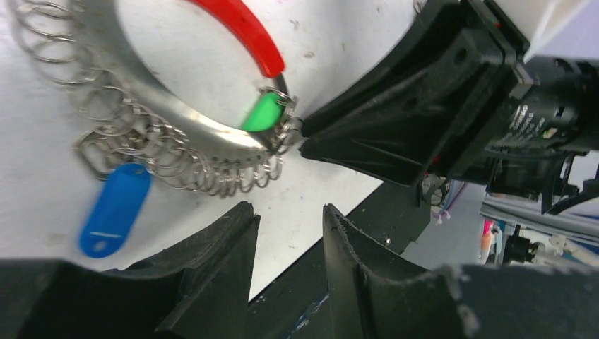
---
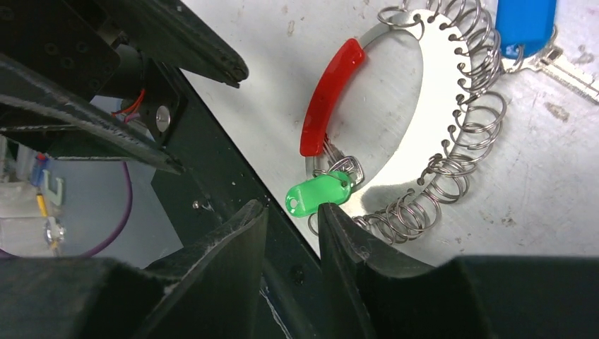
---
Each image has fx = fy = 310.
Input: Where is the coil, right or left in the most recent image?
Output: right
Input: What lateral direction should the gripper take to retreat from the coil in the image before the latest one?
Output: right
